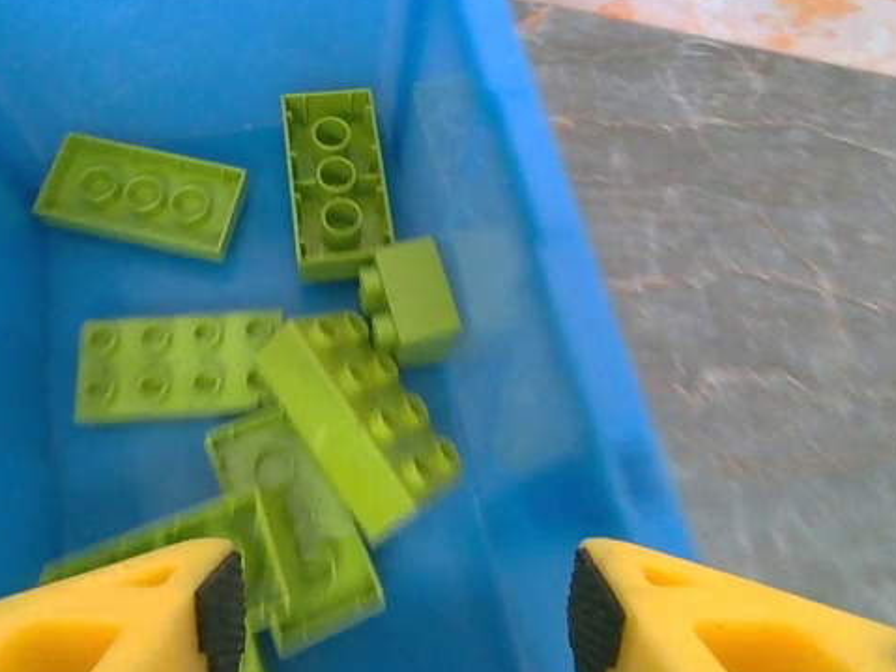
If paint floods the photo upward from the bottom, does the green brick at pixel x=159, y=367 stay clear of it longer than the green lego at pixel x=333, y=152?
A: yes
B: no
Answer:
B
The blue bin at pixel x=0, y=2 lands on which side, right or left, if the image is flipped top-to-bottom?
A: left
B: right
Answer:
A
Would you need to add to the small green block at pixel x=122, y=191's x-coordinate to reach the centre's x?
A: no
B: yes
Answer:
B
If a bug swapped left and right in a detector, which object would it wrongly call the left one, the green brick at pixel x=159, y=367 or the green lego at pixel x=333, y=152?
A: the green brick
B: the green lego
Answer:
B
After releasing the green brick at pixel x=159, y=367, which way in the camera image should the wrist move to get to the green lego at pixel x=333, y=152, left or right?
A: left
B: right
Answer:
B
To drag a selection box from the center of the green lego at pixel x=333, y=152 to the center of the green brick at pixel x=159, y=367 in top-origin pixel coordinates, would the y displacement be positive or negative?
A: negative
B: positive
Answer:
B
